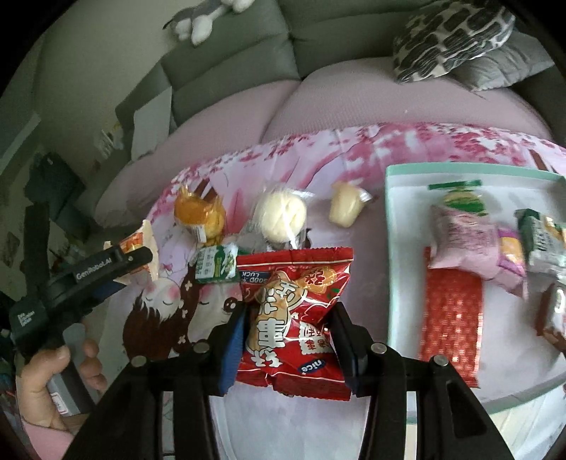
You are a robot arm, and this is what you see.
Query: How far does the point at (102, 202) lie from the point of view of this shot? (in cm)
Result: 105.8 centimeters
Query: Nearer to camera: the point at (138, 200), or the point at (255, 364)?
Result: the point at (255, 364)
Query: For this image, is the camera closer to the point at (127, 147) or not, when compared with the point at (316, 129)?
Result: no
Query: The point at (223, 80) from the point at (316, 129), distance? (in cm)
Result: 79.7 centimeters
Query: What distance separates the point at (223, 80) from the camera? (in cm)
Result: 77.6 centimeters
